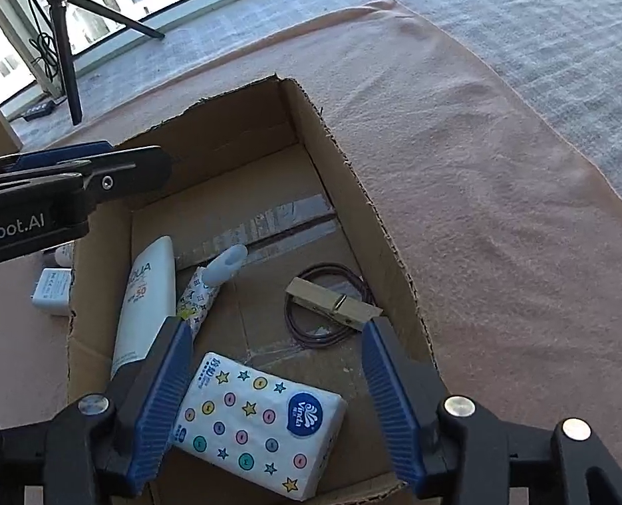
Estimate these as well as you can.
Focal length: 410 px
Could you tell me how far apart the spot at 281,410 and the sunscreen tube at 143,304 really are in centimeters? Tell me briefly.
Just about 10.0 cm.

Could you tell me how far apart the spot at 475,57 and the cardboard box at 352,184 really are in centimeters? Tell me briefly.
Just about 22.6 cm.

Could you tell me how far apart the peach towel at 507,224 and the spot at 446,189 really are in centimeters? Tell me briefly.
Just about 4.9 cm.

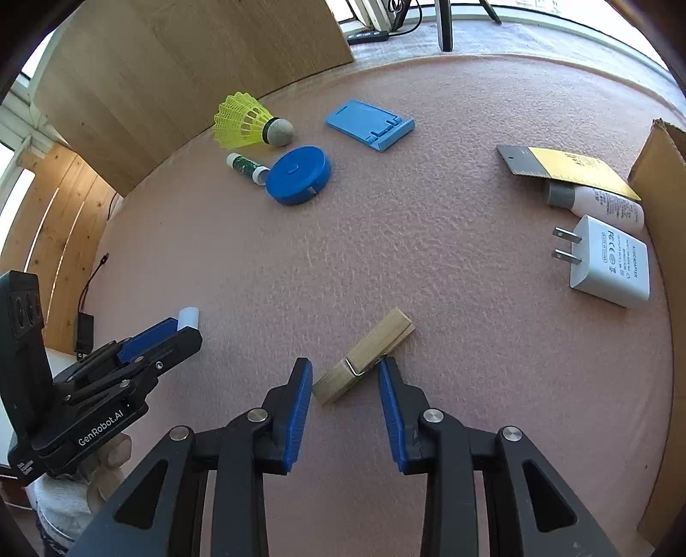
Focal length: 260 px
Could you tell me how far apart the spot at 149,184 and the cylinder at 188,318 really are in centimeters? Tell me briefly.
Just about 35.3 cm.

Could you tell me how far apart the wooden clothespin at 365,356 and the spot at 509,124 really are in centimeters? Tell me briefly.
Just about 18.9 cm.

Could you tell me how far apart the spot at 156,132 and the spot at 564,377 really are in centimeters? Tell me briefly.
Just about 56.1 cm.

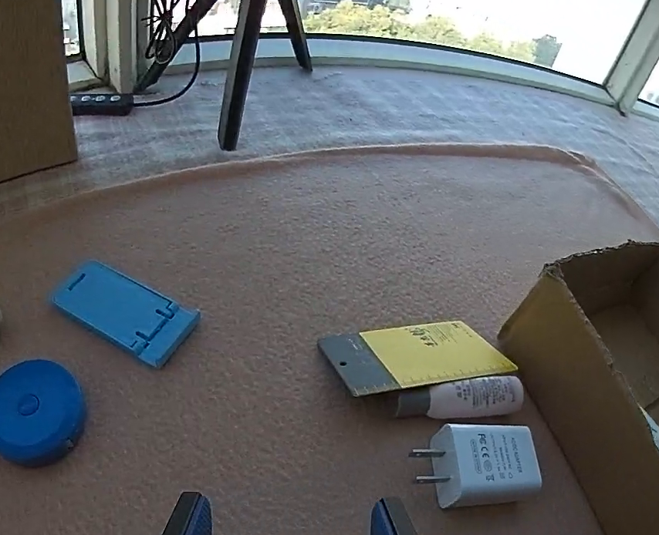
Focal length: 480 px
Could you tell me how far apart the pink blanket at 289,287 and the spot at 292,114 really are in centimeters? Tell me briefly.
Just about 21.2 cm.

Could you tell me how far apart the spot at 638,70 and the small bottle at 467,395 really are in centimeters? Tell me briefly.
Just about 90.1 cm.

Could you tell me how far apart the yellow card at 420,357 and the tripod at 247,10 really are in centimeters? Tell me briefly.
Just about 28.0 cm.

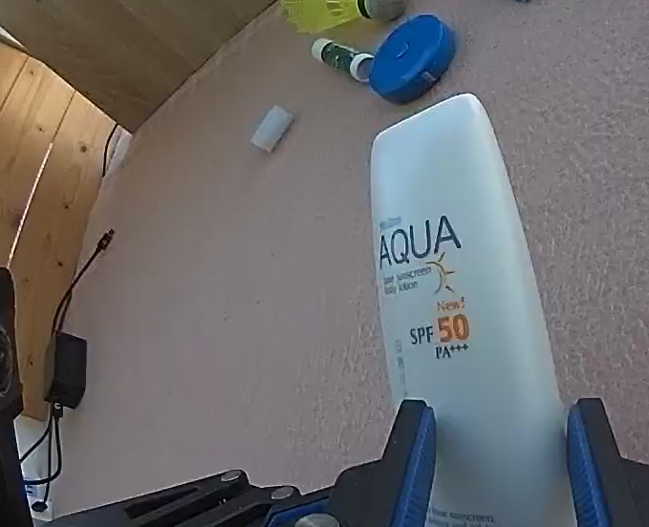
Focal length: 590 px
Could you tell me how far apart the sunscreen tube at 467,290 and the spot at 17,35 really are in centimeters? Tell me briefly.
Just about 72.3 cm.

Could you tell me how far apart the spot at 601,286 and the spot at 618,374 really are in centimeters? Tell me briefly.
Just about 3.0 cm.

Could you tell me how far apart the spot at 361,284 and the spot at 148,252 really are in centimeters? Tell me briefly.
Just about 30.2 cm.

